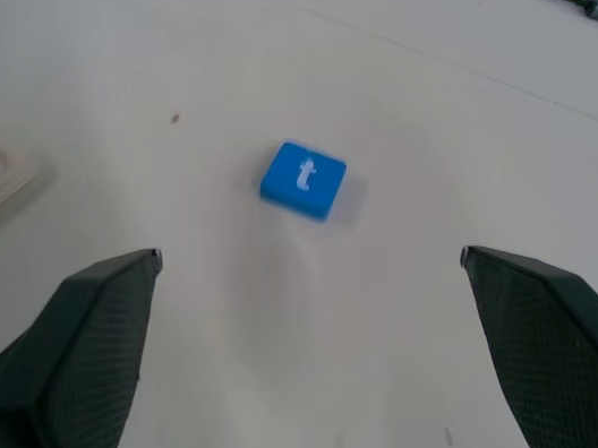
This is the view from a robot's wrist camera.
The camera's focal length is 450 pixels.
Question: Compare the depth of the spot at column 92, row 307 and the spot at column 309, row 259. Which is farther?
Answer: the spot at column 309, row 259

Question: Quick check: how far is the spot at column 92, row 307 from the spot at column 25, row 197? Use centimeters.
Answer: 15.8 cm

Question: How far does the spot at column 566, row 280 lie from the point of view of this shot? Use centimeters.
Answer: 7.4 cm

Question: Could you estimate how far the spot at column 25, row 197 is from the camera? Use centimeters.
Answer: 19.5 cm

Question: How far are the spot at column 511, row 350 and the spot at column 309, row 259 from each other? Use centimeters.
Answer: 11.7 cm

Question: Length of the straight line joining the spot at column 566, row 280 and the spot at column 546, row 430? Use centimeters.
Answer: 2.5 cm

Question: For this image, determine the depth of the spot at column 546, row 430. Use centimeters.
Answer: 7.2 cm

Question: Which object, the spot at column 341, row 188 or the spot at column 511, row 350, has more distance to the camera?
Answer: the spot at column 341, row 188

